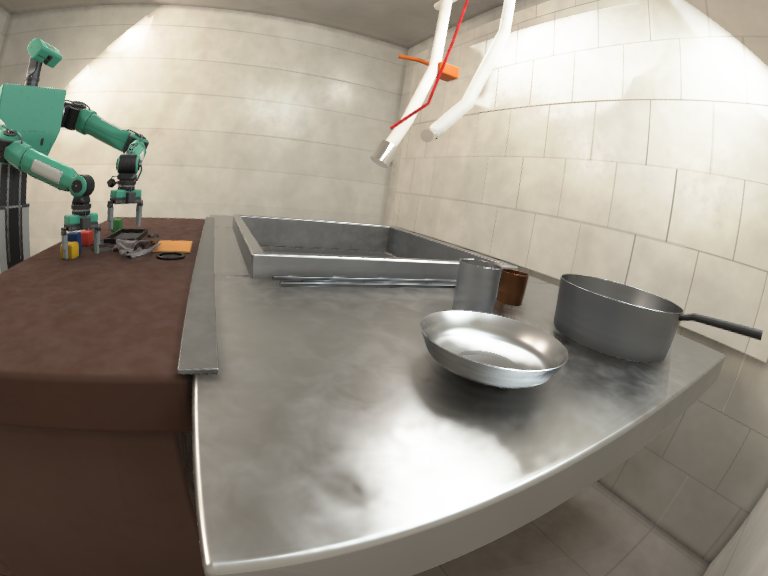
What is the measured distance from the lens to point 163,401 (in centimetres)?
43.4

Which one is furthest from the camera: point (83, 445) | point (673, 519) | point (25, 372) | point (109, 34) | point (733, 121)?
point (109, 34)

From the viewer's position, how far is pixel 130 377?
0.41m

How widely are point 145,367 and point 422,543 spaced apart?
421mm

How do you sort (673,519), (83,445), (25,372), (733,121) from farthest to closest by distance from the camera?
(673,519) > (733,121) > (83,445) > (25,372)

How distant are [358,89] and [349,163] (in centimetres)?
69.8

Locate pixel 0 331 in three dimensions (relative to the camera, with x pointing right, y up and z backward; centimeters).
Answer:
(-67.3, -7.6, -39.3)

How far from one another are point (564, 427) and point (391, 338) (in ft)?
1.17

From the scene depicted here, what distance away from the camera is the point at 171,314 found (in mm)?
632

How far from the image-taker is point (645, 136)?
1194 mm

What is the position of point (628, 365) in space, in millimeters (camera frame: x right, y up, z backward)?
(543, -172, -683)

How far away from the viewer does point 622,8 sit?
1.14 m

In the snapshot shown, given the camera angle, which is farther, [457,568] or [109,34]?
[109,34]

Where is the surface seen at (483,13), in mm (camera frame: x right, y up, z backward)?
(720, 1986, -2089)

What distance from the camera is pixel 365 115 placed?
3.09 meters

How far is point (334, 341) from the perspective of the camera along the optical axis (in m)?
0.64

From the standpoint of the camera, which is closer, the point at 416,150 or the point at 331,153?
the point at 416,150

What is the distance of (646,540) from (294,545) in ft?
5.36

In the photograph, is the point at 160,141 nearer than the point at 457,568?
No

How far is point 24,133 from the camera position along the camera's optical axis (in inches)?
34.38

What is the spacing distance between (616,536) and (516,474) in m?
1.35

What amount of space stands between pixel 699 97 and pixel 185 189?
130.12 inches

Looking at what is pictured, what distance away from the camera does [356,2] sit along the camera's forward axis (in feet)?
7.20
